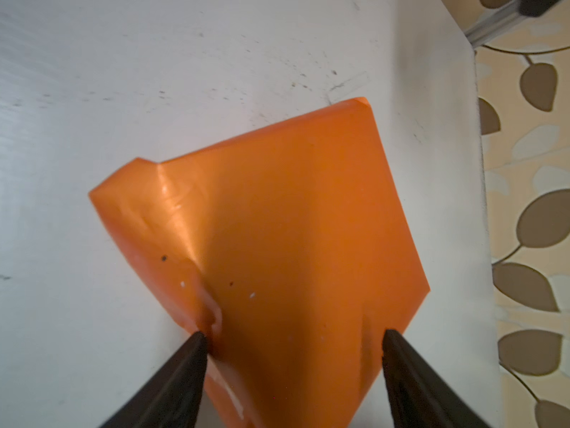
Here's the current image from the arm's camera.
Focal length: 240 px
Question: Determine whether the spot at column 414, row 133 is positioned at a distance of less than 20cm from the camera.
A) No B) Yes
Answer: A

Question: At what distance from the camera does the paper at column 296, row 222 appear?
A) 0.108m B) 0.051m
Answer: A

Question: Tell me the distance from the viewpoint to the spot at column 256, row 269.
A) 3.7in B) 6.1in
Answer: A

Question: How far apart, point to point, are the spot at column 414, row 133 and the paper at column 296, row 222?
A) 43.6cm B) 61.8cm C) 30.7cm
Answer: C

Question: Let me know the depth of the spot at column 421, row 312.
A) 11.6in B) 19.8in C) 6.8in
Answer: A

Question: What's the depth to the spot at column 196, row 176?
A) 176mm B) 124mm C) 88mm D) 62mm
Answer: C

